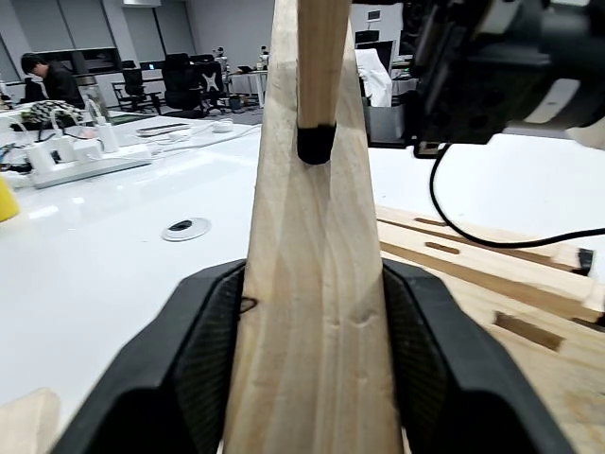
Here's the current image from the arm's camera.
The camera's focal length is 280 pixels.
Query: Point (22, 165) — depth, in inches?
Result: about 23 in
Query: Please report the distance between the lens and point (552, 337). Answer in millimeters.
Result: about 169 mm
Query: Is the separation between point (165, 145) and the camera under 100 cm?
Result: yes
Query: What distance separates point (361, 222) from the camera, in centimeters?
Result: about 9 cm
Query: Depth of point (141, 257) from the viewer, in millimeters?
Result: about 317 mm
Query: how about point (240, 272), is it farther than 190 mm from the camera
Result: no
